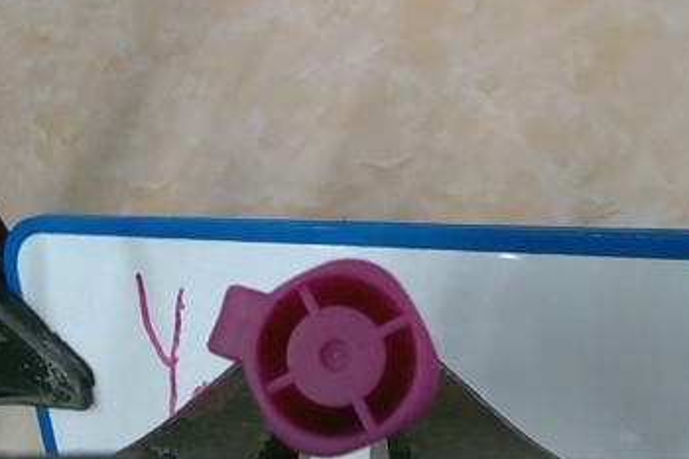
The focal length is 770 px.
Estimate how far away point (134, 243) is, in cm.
23.3
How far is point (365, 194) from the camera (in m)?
0.388
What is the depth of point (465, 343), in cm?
20.3
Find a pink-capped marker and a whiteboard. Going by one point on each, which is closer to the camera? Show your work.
Pink-capped marker: at (335, 353), depth ≈ 8.0 cm
Whiteboard: at (632, 345), depth ≈ 18.5 cm
Compare the depths: 8.0 < 18.5
Closer to the camera: pink-capped marker
